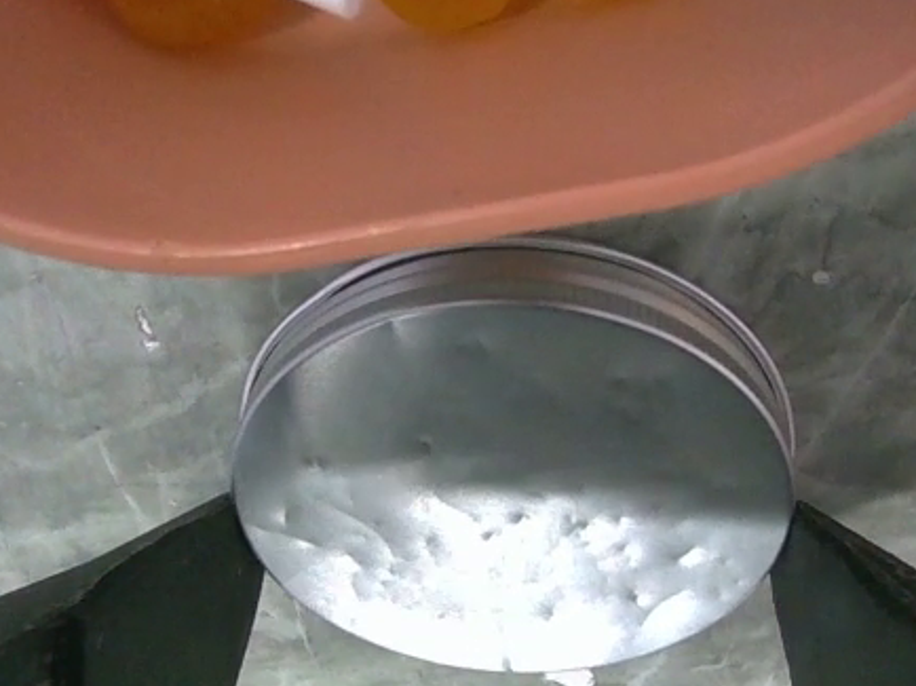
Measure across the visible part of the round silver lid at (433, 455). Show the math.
Real size: about 7.4 cm
Endpoints: (235, 455), (788, 455)
Apparent size = 788 - 235 = 553 px
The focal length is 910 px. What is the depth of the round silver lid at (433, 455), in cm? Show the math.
Depth = focal length * real size / apparent size = 910 * 7.4 / 553 = 12.2 cm
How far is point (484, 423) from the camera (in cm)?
11.6
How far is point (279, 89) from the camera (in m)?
0.081
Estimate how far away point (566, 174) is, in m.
0.063
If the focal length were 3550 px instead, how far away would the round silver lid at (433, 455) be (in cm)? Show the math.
Depth = focal length * real size / apparent size = 3550 * 7.4 / 553 = 47.5 cm
